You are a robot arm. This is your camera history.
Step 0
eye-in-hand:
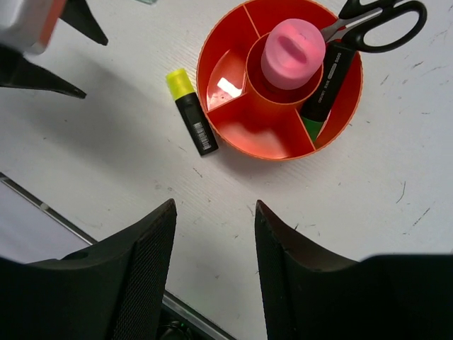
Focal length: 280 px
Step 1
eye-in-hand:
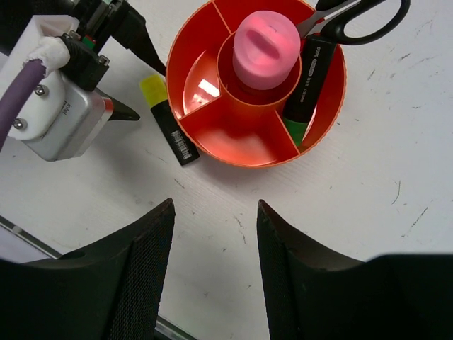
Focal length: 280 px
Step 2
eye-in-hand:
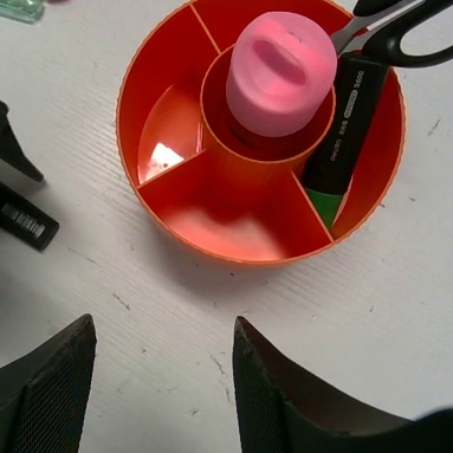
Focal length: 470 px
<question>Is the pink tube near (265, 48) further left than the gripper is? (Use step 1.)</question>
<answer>no</answer>
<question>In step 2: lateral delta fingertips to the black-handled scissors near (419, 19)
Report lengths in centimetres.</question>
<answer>11.7 cm to the right</answer>
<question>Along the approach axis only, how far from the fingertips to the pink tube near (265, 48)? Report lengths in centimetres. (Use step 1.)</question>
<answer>roughly 8.3 cm</answer>
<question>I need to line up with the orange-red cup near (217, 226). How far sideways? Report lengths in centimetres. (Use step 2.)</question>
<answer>2.9 cm to the right</answer>
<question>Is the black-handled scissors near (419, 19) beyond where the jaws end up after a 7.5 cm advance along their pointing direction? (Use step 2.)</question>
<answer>yes</answer>
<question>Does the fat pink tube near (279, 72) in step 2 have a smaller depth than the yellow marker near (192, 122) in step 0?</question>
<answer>yes</answer>
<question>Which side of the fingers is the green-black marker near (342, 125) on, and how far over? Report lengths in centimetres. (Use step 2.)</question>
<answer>8.8 cm to the right</answer>
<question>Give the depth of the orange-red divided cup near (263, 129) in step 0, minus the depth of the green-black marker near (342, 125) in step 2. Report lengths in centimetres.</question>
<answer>7.7 cm</answer>
